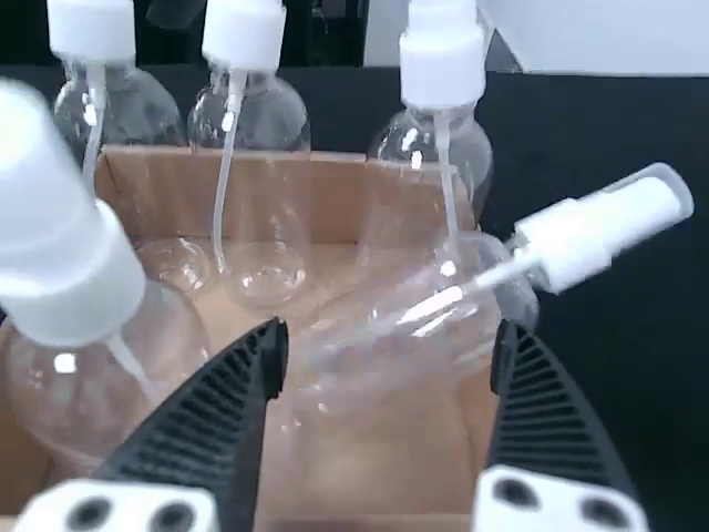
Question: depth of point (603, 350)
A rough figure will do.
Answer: 221 mm

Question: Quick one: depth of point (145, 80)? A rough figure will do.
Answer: 166 mm

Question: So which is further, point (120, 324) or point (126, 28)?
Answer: Point (126, 28)

